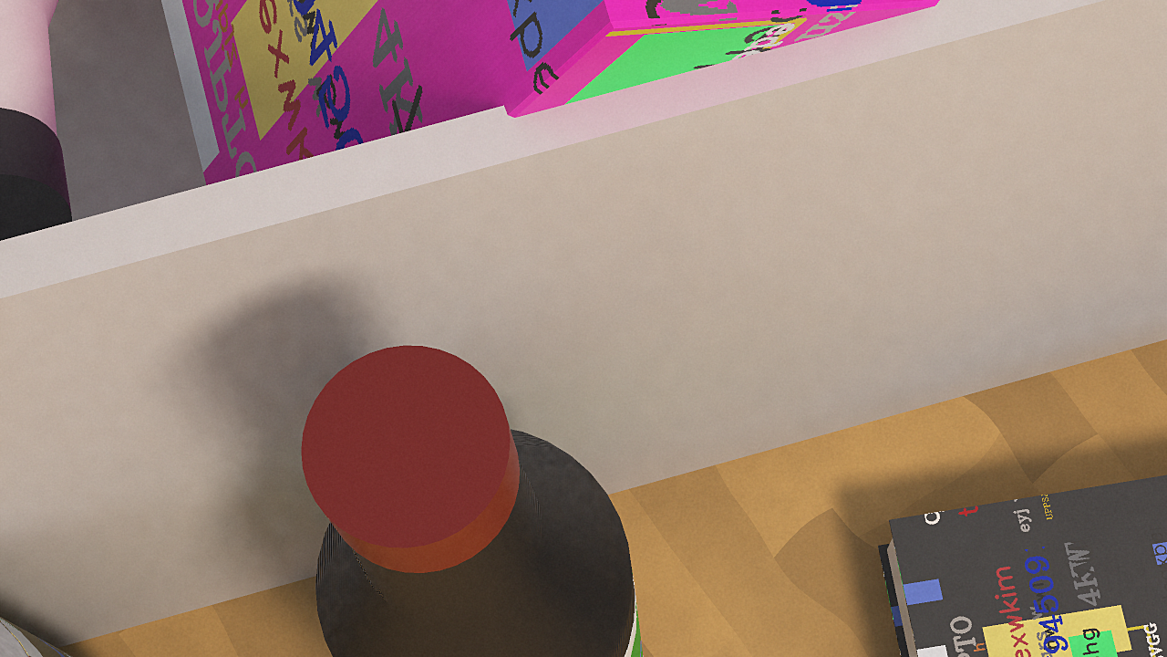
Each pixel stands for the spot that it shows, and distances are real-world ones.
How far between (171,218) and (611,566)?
4.16 inches

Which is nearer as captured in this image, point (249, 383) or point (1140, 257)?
point (249, 383)

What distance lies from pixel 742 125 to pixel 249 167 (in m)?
0.130

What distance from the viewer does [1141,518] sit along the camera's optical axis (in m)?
0.467

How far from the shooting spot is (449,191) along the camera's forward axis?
0.994 feet

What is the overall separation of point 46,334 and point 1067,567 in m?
0.262

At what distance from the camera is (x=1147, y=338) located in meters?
0.507

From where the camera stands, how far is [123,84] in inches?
21.67

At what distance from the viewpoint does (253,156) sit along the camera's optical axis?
1.297 ft

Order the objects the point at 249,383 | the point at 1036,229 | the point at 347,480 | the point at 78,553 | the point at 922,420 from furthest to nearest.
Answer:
the point at 922,420 → the point at 78,553 → the point at 1036,229 → the point at 249,383 → the point at 347,480

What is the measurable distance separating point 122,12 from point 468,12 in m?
0.279

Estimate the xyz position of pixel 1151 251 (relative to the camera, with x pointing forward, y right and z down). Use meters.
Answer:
(0.435, 0.129, -0.018)

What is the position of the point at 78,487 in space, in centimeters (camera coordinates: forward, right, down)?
(38.7, -10.2, 3.2)

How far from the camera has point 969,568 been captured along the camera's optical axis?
0.465 metres

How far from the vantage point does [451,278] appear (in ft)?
1.106

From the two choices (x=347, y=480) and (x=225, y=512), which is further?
(x=225, y=512)

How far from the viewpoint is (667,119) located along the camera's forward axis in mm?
300

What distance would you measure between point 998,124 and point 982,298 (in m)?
0.100

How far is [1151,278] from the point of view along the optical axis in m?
0.455

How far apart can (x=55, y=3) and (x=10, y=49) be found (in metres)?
0.032

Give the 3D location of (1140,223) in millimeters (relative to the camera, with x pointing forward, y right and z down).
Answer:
(413, 120, -23)

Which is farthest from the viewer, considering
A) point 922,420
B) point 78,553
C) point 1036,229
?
point 922,420
